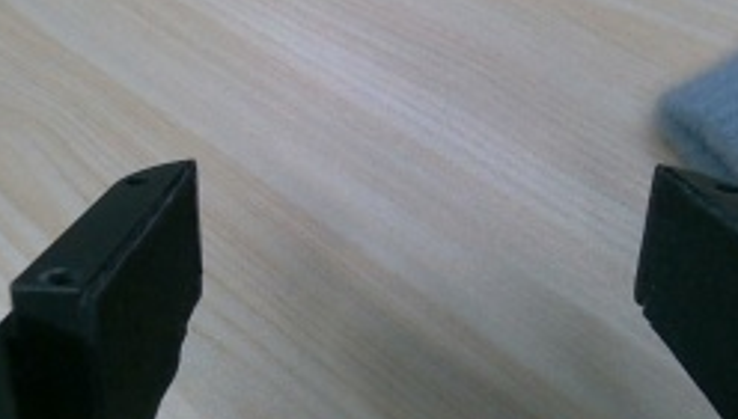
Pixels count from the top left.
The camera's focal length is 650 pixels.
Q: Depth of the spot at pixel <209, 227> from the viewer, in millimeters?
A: about 146 mm
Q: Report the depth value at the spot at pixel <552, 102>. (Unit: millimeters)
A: about 144 mm
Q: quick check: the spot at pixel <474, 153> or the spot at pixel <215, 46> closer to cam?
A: the spot at pixel <474, 153>
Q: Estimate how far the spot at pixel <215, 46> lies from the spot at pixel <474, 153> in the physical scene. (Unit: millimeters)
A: about 74 mm
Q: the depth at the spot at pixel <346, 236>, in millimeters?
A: about 140 mm
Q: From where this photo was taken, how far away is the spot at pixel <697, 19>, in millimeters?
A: about 146 mm
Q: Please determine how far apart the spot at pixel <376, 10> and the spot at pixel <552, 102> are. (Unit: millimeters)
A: about 51 mm
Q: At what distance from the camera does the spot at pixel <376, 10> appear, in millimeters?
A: about 162 mm
